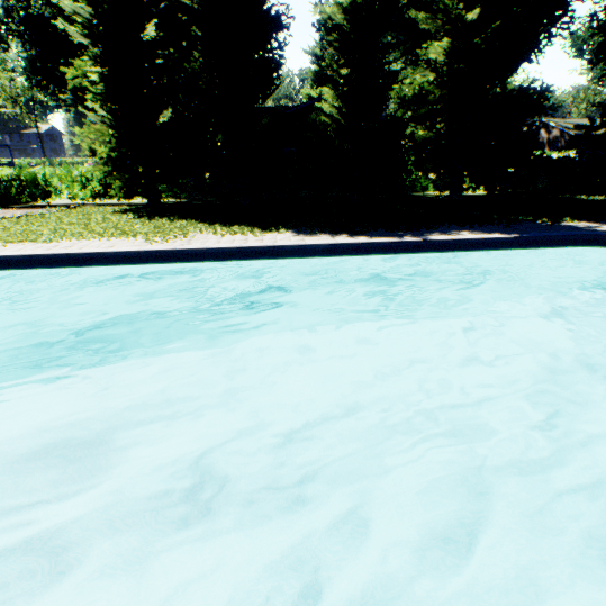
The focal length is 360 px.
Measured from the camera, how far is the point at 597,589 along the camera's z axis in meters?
4.00

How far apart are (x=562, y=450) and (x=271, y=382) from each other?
17.7 feet

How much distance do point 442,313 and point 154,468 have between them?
27.2 ft

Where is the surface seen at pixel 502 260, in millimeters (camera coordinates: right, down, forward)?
(5604, -1207, 10039)

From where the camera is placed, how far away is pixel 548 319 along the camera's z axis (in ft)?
32.1

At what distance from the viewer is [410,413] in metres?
6.81

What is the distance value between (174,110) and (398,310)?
39.5ft

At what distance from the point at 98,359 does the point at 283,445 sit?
6.18 m

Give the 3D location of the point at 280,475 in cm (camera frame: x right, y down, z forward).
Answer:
(-35, 271, 575)

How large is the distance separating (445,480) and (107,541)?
190 inches

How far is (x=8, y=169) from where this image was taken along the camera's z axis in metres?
17.4

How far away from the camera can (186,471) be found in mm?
5956

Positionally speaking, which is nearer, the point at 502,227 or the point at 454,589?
the point at 454,589

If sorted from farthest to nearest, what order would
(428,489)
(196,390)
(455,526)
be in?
(196,390) → (428,489) → (455,526)

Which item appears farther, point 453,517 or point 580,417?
point 580,417

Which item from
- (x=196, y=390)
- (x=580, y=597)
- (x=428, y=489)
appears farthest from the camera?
(x=196, y=390)

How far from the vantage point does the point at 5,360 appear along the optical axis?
9687mm

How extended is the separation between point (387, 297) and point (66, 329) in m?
8.69

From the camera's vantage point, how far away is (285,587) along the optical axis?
4272 millimetres

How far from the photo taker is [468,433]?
624cm

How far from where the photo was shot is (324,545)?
15.3ft

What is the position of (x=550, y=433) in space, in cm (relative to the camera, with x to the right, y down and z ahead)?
(419, 221, 609)

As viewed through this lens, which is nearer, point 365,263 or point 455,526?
point 455,526
